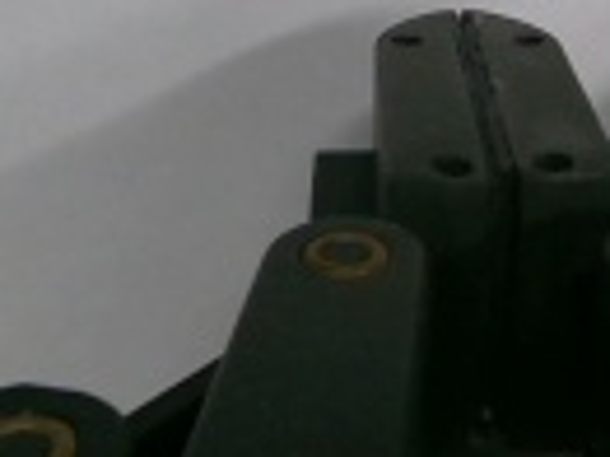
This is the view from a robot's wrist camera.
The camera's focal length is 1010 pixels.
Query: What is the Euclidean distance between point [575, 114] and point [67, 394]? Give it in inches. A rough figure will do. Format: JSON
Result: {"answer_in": 2}
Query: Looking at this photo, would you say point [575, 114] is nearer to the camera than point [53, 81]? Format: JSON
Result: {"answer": true}
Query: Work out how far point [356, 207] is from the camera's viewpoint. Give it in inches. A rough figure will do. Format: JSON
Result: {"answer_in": 3}
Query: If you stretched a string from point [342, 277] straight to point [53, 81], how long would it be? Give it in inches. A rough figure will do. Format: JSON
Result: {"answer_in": 2}
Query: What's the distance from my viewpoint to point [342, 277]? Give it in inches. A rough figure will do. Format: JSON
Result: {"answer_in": 3}
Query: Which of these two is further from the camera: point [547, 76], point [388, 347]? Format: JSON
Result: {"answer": "point [547, 76]"}
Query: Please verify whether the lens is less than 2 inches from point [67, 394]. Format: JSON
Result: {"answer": false}
